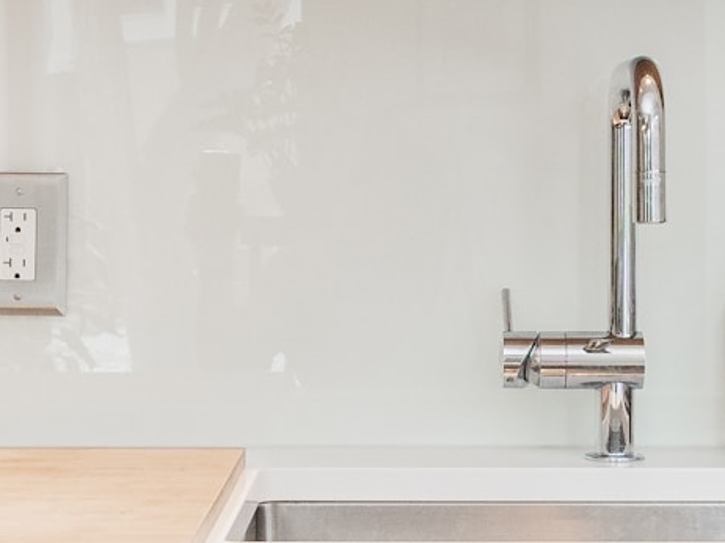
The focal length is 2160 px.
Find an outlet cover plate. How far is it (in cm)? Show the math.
Location: (46, 250)
Opposite edges: (18, 314), (22, 173)
Apparent span = sqrt((22 - 18)**2 + (314 - 173)**2) = 141 px
Real span ~ 11.7 cm
Distance = focal length * real span / apparent span = 2160 * 11.7 / 141 = 179.2 cm
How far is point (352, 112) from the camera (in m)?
1.794
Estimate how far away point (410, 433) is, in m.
1.796
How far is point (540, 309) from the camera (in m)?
1.789
